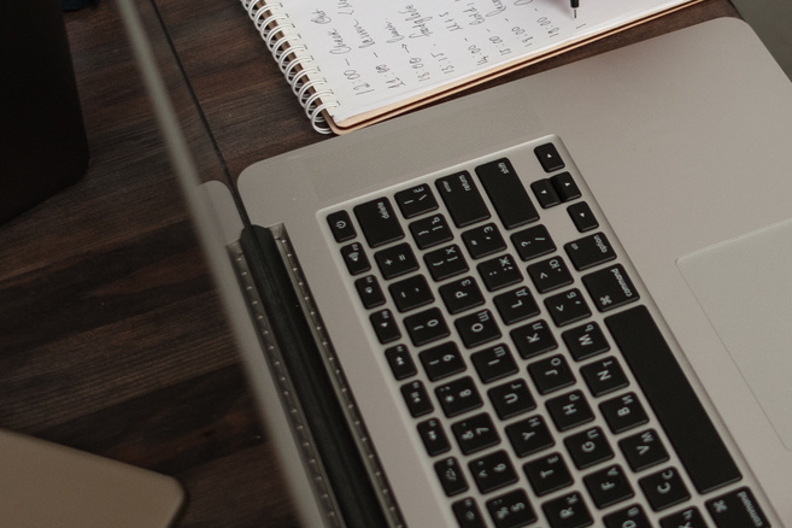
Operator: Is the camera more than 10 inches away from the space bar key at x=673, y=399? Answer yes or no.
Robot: yes
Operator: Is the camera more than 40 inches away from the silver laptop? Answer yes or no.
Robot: no
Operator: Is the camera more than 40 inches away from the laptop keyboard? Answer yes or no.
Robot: no
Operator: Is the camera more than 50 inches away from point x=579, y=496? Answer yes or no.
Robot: no
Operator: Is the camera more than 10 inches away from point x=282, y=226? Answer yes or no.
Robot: yes
